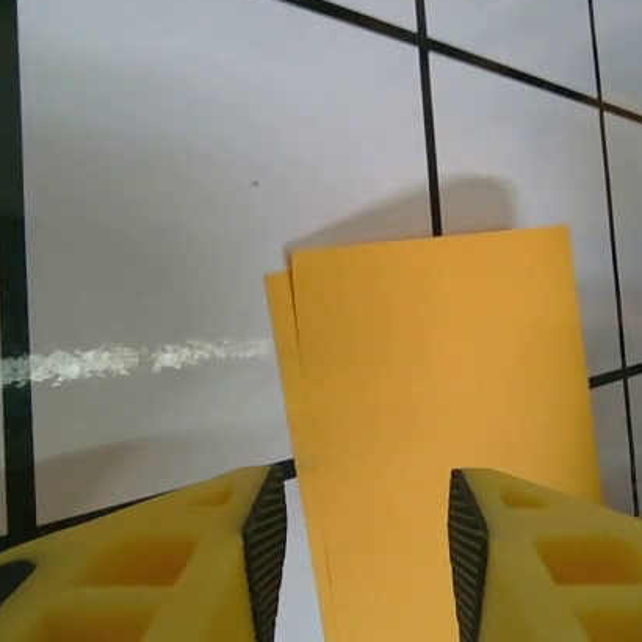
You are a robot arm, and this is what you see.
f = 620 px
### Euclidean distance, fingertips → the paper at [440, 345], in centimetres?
From the fingertips, the distance to the paper at [440, 345] comes to 6.7 cm.

